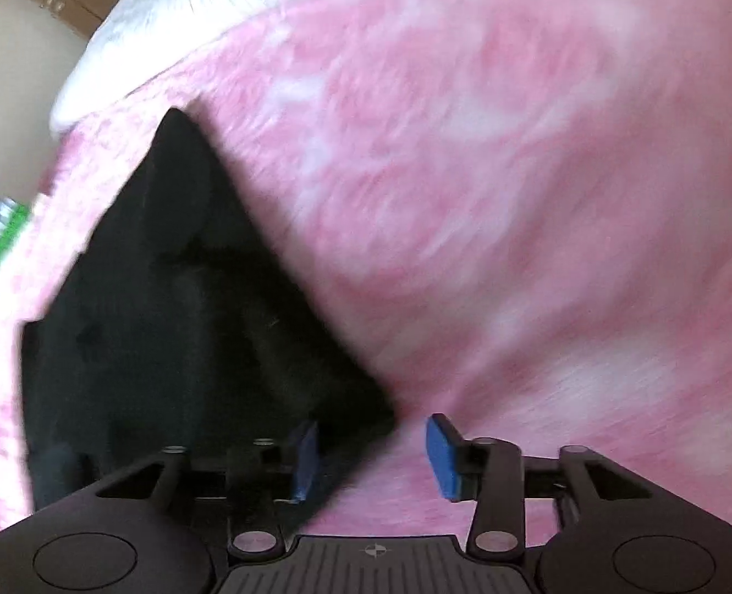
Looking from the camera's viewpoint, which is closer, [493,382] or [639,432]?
[639,432]

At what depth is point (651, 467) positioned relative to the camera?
103mm

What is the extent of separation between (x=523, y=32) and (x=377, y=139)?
4.67 inches

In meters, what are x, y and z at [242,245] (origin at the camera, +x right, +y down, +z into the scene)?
(-0.072, -0.031, 0.234)

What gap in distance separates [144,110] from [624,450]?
1.968 ft

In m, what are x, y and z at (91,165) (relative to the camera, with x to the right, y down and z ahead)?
(-0.410, -0.209, 0.499)

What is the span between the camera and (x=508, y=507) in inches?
2.58

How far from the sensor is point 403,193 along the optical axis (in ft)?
0.638

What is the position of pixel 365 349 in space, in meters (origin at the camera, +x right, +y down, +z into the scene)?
(0.000, 0.022, 0.176)

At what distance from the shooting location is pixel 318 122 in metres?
0.251

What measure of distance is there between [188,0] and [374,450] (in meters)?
0.616

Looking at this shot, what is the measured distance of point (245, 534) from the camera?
58 millimetres

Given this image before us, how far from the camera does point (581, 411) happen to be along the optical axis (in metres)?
0.122

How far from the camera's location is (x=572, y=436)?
120 mm

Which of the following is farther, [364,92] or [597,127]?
[364,92]

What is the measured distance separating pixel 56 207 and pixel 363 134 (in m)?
0.586

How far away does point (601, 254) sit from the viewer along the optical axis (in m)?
0.138

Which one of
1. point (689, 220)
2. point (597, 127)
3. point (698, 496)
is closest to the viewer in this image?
point (698, 496)

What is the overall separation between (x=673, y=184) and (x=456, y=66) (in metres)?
0.142

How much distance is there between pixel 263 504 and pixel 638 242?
0.151 meters

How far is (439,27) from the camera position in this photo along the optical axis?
23.7 cm

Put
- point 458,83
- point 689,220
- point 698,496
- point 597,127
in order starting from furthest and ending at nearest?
1. point 458,83
2. point 597,127
3. point 689,220
4. point 698,496

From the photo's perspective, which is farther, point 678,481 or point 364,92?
point 364,92
